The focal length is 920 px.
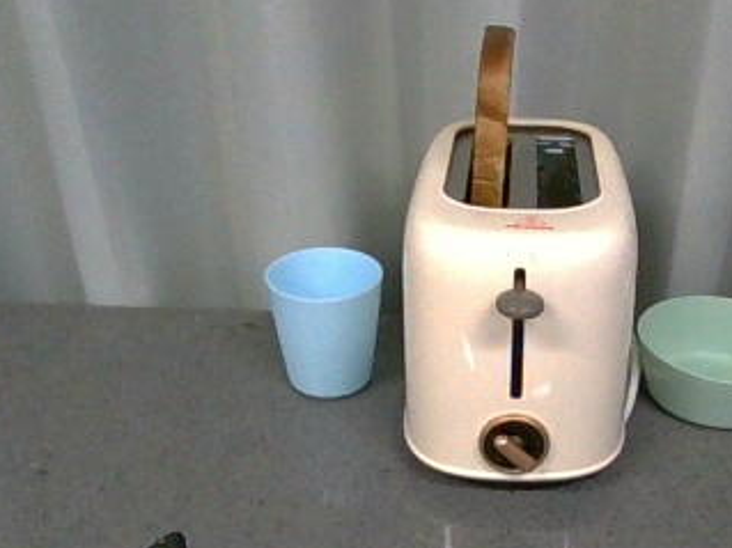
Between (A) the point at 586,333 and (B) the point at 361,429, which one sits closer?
(A) the point at 586,333

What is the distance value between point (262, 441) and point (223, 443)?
0.024 m

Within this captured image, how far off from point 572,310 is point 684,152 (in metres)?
0.237

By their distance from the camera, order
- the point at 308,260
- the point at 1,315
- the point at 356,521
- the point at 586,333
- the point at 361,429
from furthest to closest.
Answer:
1. the point at 1,315
2. the point at 308,260
3. the point at 361,429
4. the point at 356,521
5. the point at 586,333

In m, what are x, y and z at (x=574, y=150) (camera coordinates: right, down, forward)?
(0.138, -0.082, 0.605)

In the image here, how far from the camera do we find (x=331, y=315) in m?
0.595

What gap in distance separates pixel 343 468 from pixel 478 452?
0.094m

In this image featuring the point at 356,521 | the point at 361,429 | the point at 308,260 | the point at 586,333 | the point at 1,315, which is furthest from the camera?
the point at 1,315

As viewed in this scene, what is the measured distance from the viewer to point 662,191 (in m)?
0.674

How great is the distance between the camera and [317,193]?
69.6cm

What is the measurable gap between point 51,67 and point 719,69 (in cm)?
45.4

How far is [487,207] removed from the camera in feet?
1.643

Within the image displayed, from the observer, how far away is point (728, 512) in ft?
1.660

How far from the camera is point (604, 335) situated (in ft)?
1.586

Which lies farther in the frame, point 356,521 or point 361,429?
point 361,429

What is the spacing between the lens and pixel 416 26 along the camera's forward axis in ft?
2.192

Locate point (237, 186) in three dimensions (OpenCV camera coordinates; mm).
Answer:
(-95, -64, 723)

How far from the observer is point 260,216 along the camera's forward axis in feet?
2.344

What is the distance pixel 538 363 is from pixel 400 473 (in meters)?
0.125

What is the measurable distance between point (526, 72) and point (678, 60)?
10.5cm

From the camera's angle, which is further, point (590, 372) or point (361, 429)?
point (361, 429)

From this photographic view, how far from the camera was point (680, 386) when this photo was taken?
0.580 meters

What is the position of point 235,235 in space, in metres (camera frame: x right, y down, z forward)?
(-0.101, -0.029, 0.749)
